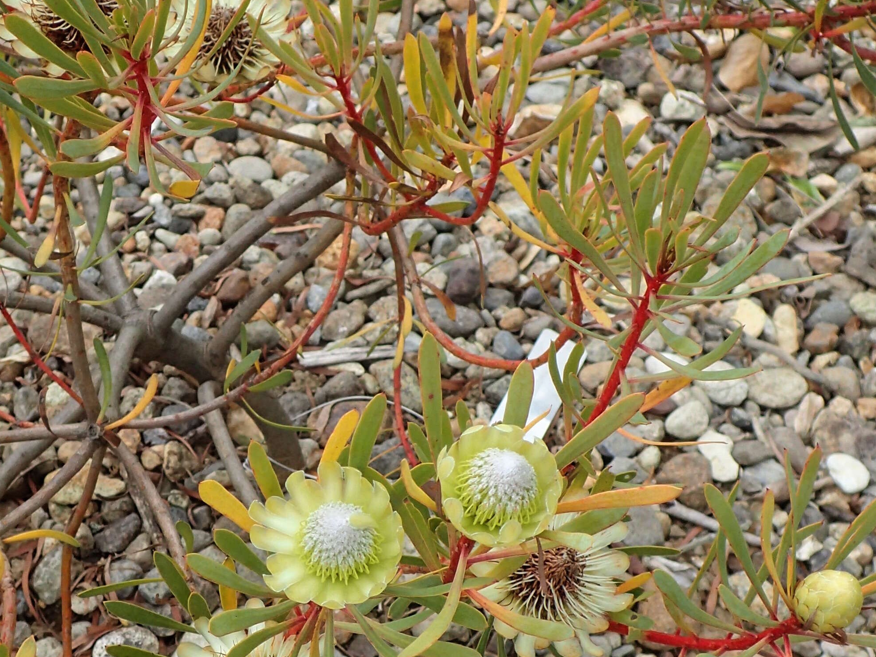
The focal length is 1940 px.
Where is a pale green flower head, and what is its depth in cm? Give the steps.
Pixel: (329, 538)
Opposite edges: (248, 514), (400, 555)
Size in pixels = sqrt((400 - 248)^2 + (555 - 514)^2) = 157 px
True size ≈ 3.5 cm
Depth = focal length * true size / size in pixels = 1940 * 3.5 / 157 = 43.2 cm
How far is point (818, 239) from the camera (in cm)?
79.2
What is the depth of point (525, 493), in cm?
41.3
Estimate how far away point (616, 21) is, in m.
0.616
